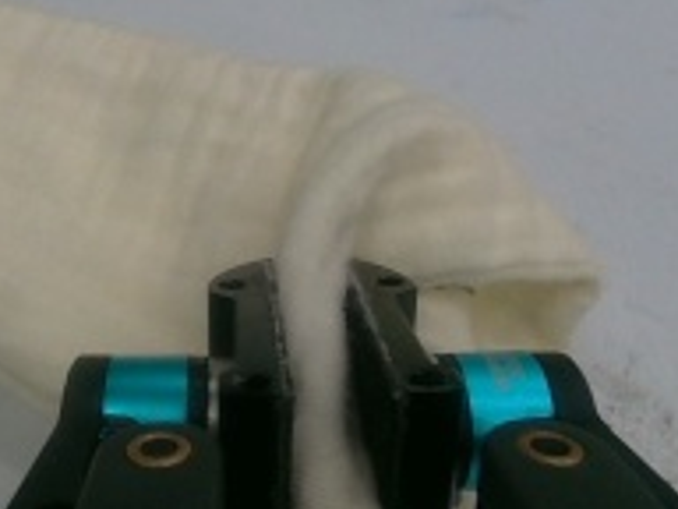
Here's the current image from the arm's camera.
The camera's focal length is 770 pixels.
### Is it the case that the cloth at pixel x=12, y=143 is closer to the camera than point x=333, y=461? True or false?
false

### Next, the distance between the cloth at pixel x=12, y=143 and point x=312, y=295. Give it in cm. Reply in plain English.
They're about 6.7 cm apart.

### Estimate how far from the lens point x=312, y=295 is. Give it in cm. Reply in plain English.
Point x=312, y=295 sits about 9.3 cm away.

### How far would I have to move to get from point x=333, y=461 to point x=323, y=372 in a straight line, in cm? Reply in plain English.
Close to 1.1 cm.

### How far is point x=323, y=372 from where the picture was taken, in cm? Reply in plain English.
8.8 cm.

